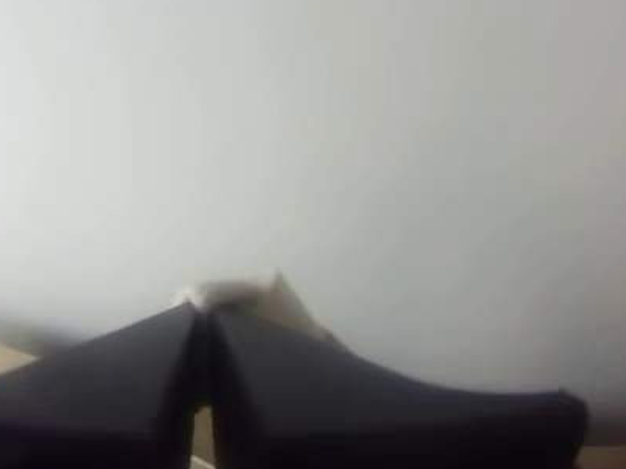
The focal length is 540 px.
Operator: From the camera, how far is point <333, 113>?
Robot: 52.5 centimetres
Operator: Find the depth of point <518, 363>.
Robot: 64.1 centimetres
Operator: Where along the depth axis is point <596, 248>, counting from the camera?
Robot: 52.7 centimetres
